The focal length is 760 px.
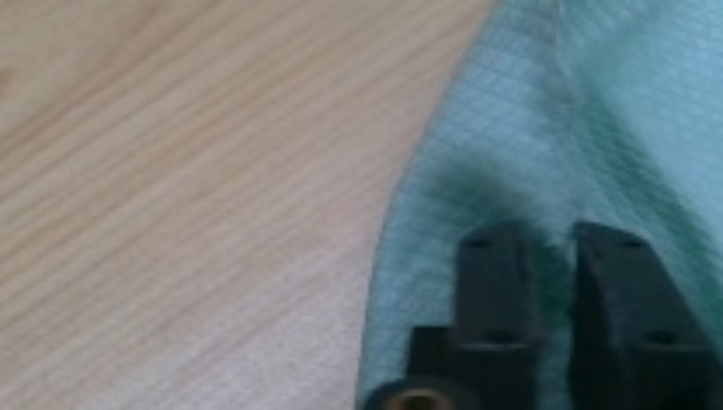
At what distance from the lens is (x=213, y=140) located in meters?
0.140

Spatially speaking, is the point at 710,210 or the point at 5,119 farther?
the point at 5,119

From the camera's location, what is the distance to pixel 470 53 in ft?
0.401

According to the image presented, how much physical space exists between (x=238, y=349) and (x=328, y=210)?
27 millimetres

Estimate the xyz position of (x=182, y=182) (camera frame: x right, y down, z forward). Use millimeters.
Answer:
(-30, -4, 137)

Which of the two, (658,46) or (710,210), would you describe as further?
(658,46)

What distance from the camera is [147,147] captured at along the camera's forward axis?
0.465 ft

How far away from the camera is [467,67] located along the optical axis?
11.9 cm

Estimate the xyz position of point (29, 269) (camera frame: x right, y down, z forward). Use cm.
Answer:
(-5.4, 1.1, 13.3)

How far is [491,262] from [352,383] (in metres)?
0.034

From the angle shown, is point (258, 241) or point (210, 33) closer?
point (258, 241)

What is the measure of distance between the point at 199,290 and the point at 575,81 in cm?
6.9

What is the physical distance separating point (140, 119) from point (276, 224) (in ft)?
0.115

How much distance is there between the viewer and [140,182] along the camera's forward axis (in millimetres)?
138

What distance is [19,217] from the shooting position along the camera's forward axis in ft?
0.456

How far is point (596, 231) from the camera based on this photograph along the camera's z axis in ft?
0.309

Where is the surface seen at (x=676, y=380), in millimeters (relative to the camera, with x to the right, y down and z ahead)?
(31, 17, 71)

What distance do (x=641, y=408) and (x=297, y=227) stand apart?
0.071 metres

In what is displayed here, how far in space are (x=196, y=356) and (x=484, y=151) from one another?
55mm

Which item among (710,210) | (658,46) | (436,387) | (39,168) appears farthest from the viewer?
(39,168)

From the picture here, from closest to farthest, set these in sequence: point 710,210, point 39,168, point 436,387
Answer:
point 436,387 → point 710,210 → point 39,168

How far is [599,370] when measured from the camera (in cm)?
7.9

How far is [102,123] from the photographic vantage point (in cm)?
14.6
